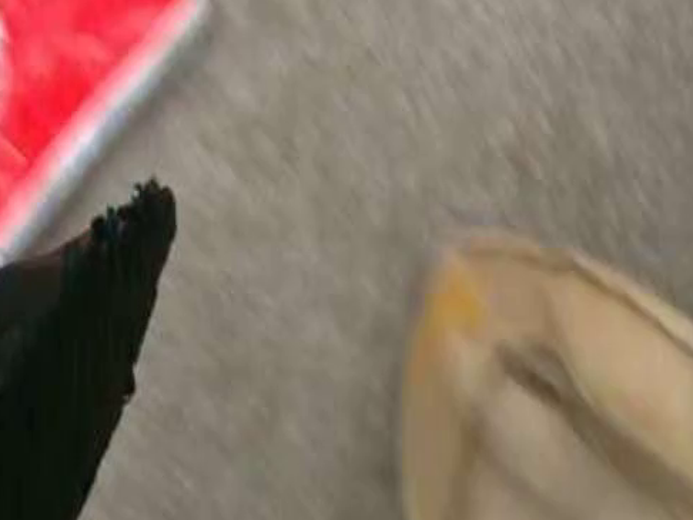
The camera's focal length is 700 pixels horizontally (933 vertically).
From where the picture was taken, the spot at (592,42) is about 9.8 inches away.
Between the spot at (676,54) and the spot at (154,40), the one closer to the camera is the spot at (676,54).
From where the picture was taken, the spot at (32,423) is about 3.4 inches away.
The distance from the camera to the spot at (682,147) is 9.1 inches.
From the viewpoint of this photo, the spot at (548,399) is 8.4 inches away.
